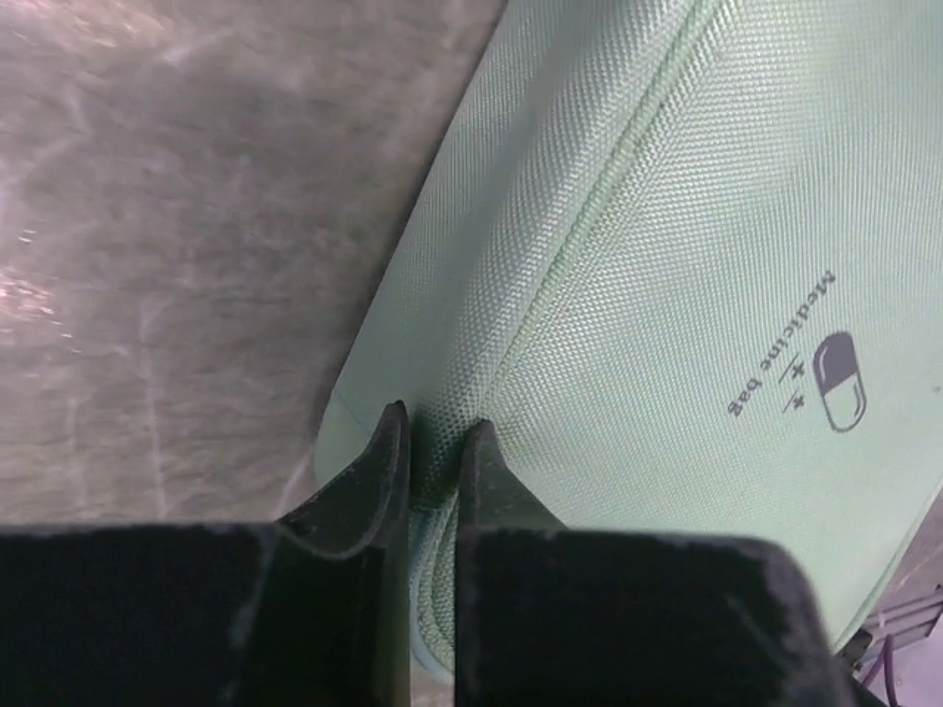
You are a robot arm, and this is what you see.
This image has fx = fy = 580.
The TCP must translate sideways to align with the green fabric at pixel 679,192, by 0.057 m right.
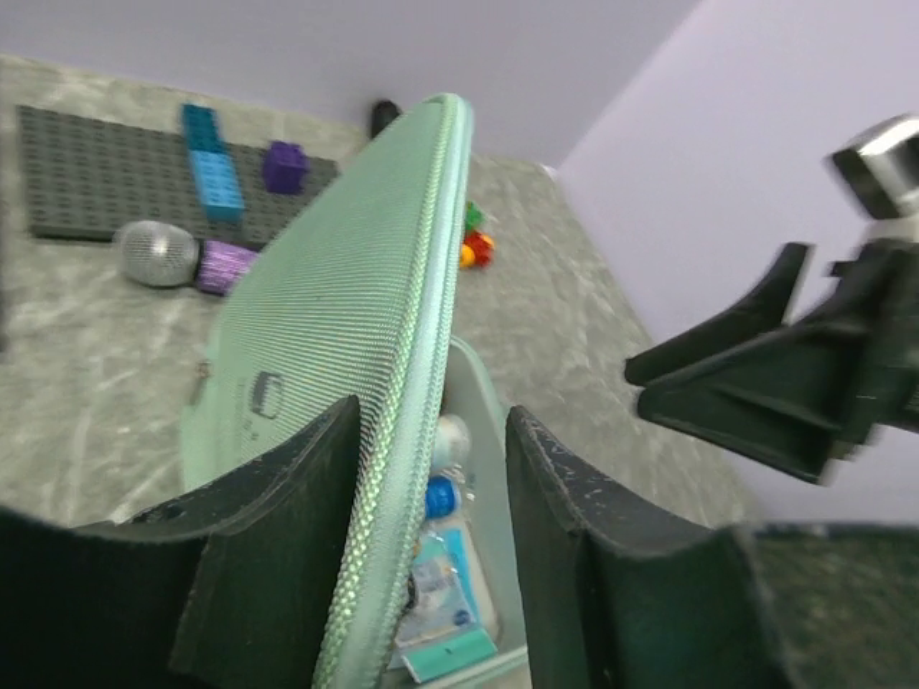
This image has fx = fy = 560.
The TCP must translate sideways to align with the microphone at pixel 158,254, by 0.221 m left.
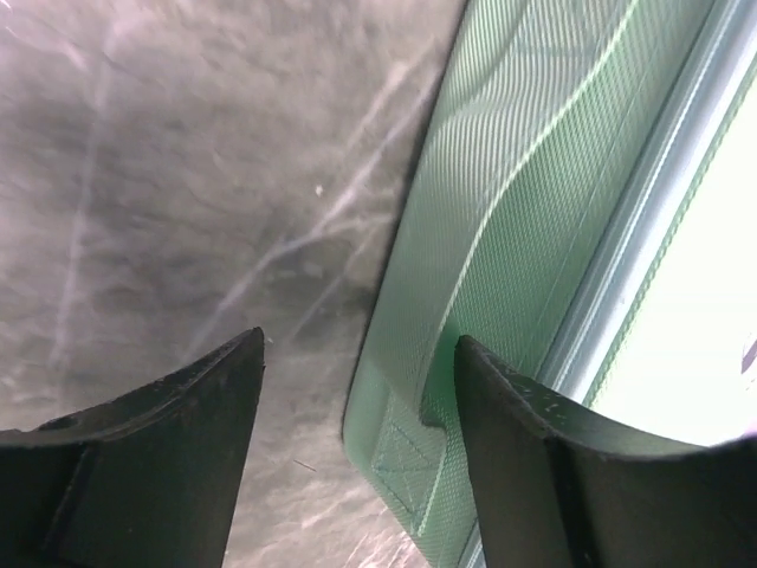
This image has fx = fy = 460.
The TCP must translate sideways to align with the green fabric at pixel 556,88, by 0.053 m right.
